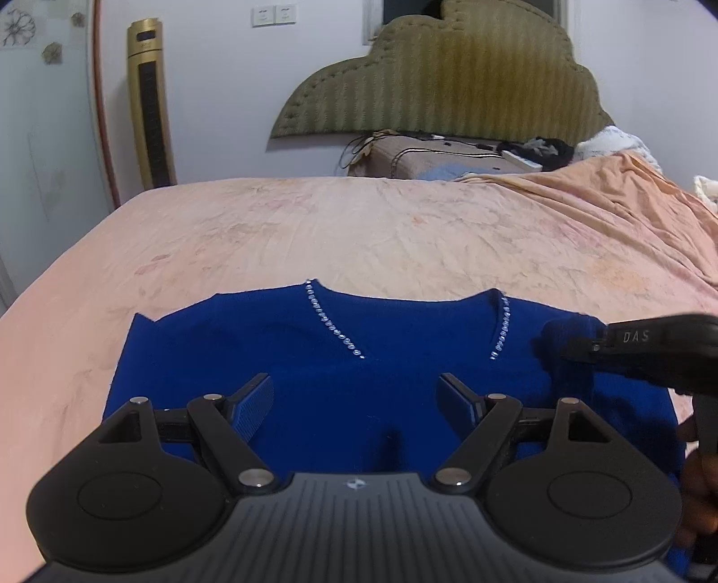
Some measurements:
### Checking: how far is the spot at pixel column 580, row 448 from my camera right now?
The depth is 2.4 in.

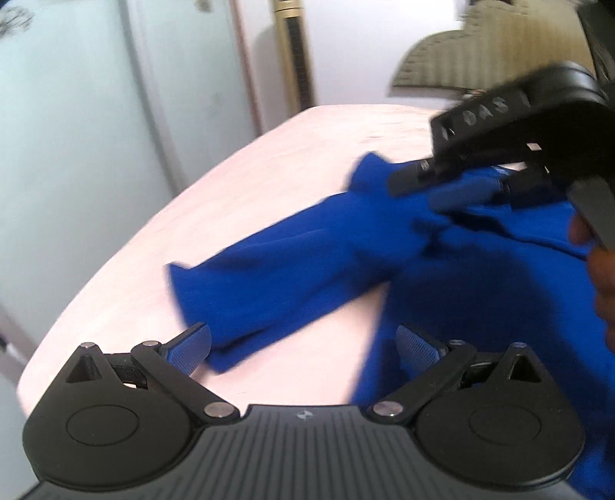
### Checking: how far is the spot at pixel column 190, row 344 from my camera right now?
The depth is 4.3 in.

